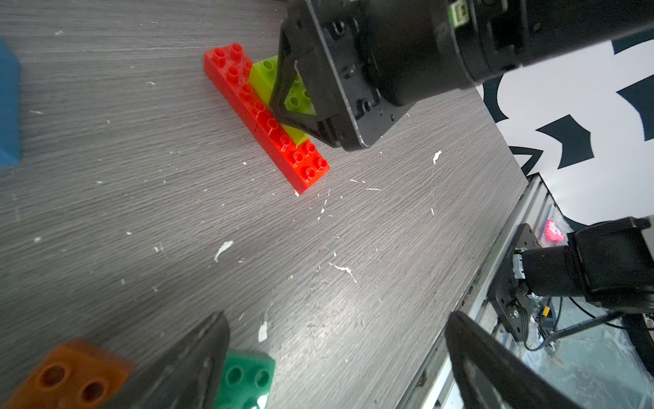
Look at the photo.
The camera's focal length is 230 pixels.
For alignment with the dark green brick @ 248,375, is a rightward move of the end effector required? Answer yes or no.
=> No
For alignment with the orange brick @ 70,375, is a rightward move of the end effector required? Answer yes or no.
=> No
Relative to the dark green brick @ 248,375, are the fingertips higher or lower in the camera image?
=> Higher
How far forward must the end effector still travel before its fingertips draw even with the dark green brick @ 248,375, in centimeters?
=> Roughly 1.1 centimeters
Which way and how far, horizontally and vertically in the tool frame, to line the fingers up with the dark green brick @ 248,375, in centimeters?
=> 4.8 centimeters to the left, 5.6 centimeters down
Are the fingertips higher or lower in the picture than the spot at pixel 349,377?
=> Higher
